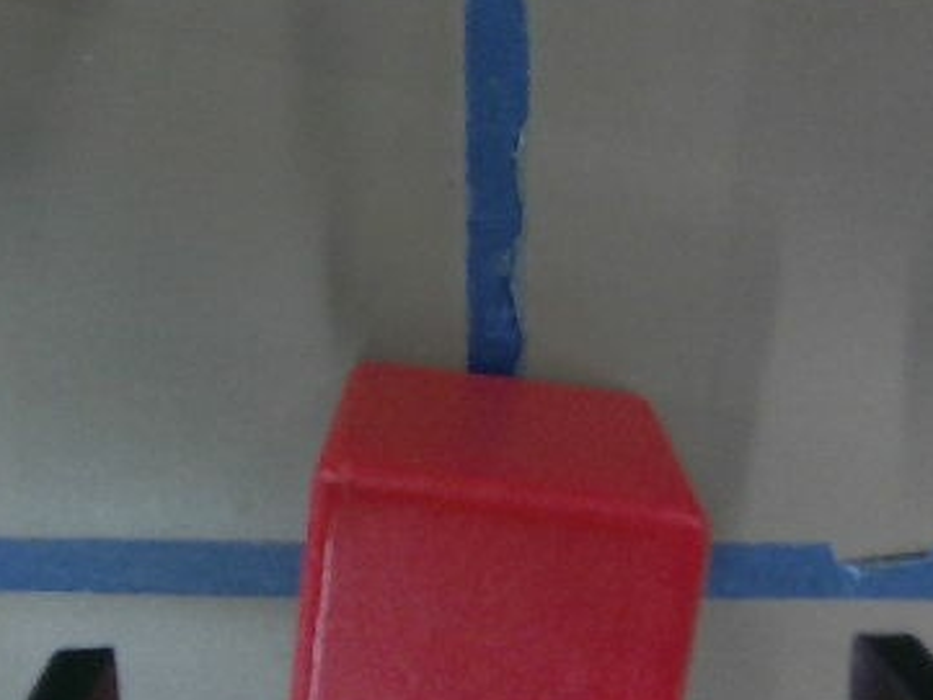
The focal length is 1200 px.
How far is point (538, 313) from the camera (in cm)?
19.5
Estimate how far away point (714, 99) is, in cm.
18.6
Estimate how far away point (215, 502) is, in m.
0.204
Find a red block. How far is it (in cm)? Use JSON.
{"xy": [513, 533], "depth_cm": 15.0}
